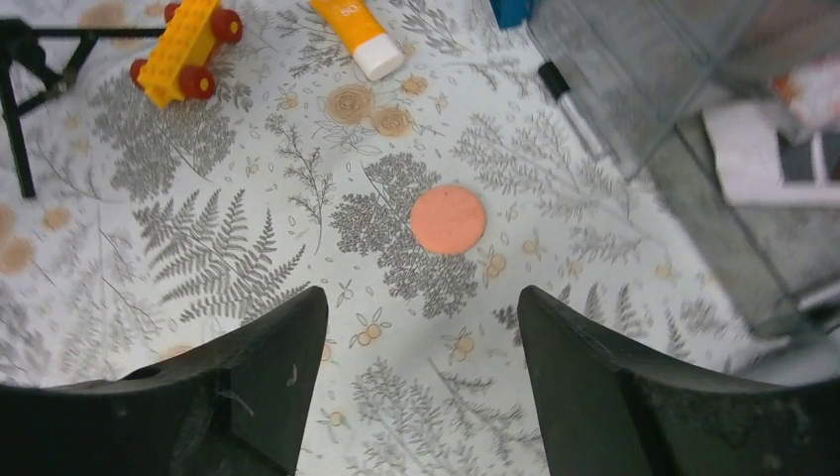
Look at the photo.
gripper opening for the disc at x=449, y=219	5.3 centimeters
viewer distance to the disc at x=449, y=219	30.0 centimeters
